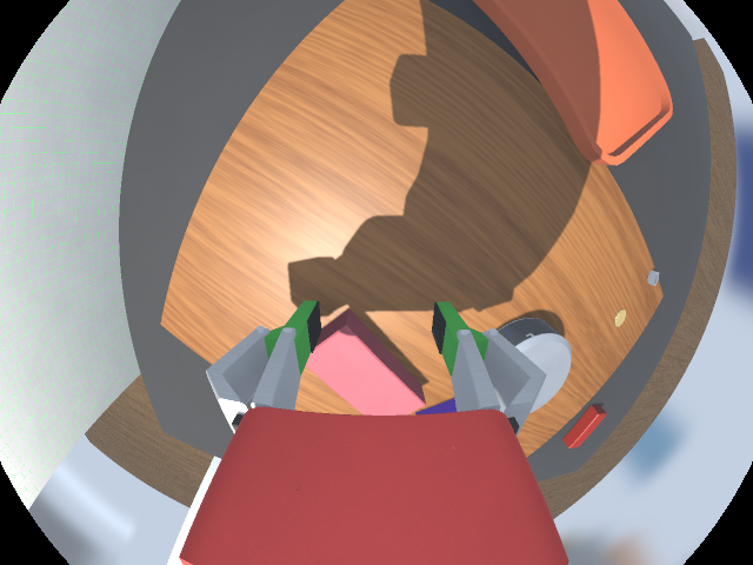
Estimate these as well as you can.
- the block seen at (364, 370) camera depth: 6.5 inches
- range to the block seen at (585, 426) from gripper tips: 13.0 inches
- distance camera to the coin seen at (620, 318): 7.5 inches
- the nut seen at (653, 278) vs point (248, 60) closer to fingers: point (248, 60)
